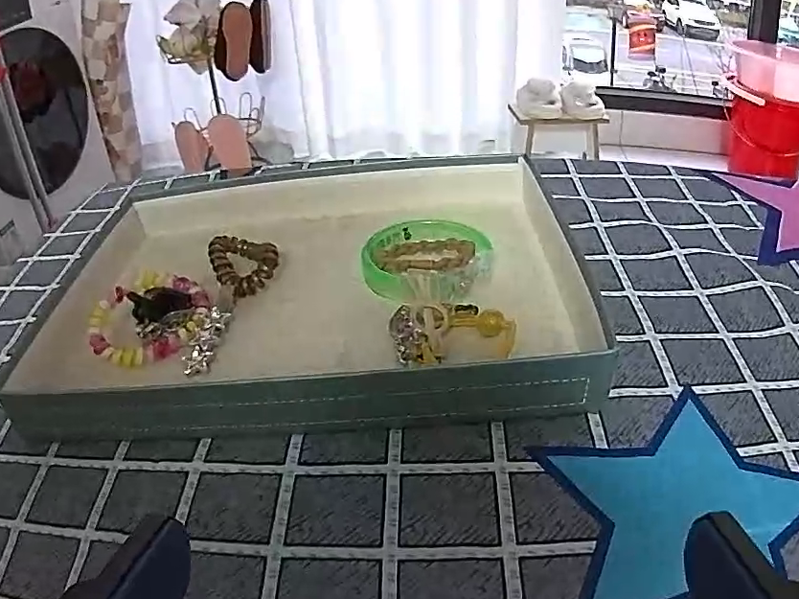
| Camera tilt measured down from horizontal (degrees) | 36 degrees |
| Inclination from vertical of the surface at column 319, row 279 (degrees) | 89 degrees |
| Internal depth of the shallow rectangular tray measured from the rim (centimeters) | 3.1 cm |
